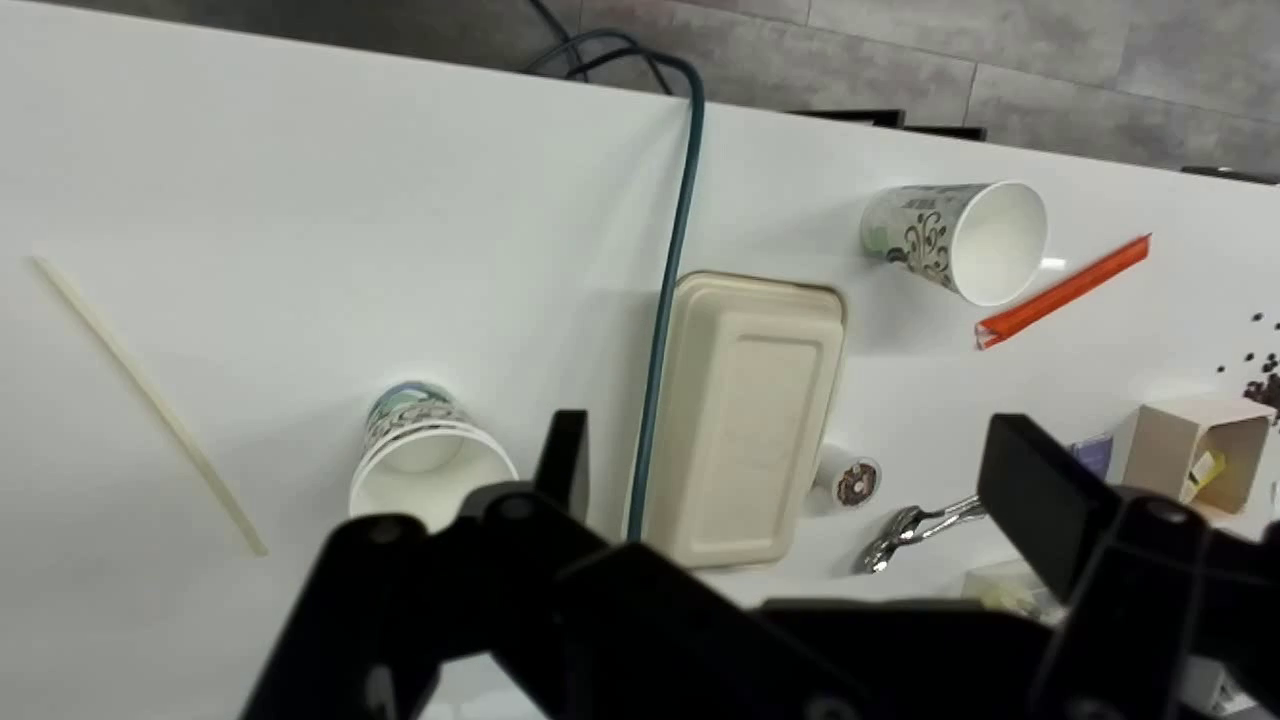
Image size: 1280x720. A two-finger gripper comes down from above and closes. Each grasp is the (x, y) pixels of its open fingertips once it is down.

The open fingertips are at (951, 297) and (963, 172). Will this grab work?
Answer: Yes

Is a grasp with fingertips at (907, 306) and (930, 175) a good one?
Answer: No

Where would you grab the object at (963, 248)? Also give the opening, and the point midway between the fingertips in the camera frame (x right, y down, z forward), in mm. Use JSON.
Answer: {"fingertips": [[948, 297], [969, 173]], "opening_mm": 90, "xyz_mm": [226, -90, 530]}

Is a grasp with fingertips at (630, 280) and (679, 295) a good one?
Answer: Yes

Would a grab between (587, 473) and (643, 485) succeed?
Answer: No

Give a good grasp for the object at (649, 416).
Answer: [[623, 292], [678, 331]]

